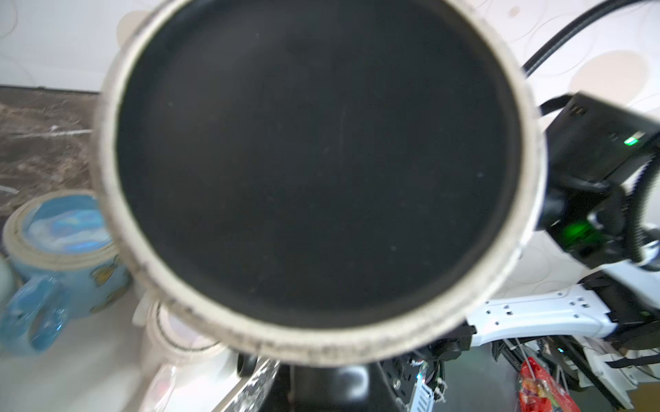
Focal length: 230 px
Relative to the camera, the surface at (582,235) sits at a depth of 22.3 cm.
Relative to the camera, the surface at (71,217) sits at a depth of 21.5 cm.
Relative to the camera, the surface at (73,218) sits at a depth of 21.5 cm.
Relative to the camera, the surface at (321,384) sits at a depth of 6.3 cm.
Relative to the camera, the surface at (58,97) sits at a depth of 40.5 cm.
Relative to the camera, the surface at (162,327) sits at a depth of 20.1 cm.
